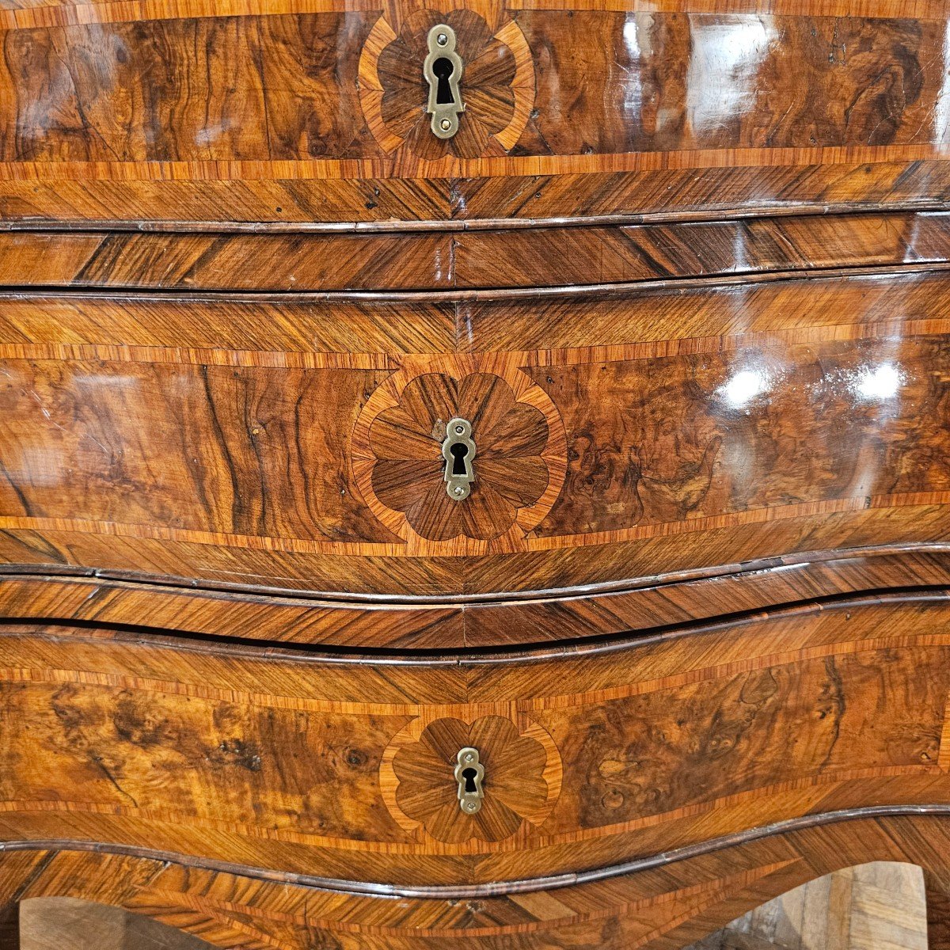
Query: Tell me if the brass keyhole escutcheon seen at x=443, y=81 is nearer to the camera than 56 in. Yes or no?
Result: Yes
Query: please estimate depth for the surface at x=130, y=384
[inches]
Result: Approx. 30.1 in
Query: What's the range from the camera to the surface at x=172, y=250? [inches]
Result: Approx. 29.1 in
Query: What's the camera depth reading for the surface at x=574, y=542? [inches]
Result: Approx. 30.9 in
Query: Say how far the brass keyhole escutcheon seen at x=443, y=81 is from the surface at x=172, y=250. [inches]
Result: Approx. 6.6 in
